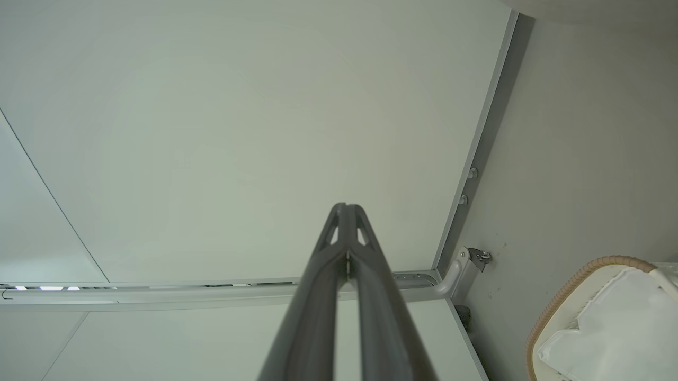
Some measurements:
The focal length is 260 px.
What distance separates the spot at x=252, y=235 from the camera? About 79.2 cm.
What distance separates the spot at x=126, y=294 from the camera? About 79.8 cm.
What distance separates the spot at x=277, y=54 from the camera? About 55.0 cm.
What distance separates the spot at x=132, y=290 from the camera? About 82.2 cm.
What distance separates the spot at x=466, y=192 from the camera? About 85.8 cm.
